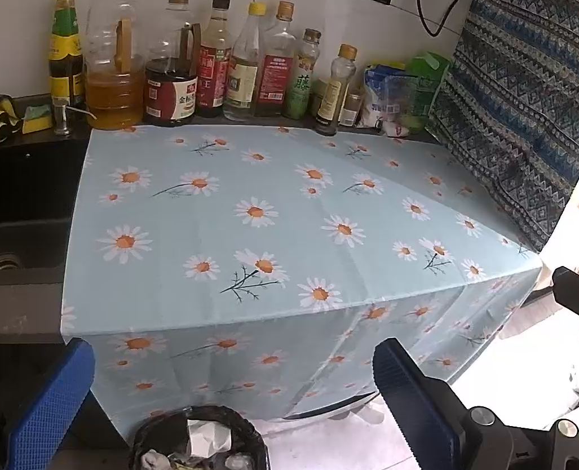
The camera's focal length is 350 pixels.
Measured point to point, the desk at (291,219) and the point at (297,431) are 92 cm apart.
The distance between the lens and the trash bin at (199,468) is 55 cm.
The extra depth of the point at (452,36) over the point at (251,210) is 26 cm.
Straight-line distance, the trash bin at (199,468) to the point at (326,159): 65 cm.
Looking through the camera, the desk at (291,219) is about 50 cm away.
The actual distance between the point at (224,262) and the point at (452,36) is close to 85 cm.
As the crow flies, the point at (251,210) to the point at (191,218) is 9 cm.
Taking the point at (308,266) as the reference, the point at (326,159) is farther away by 21 cm.
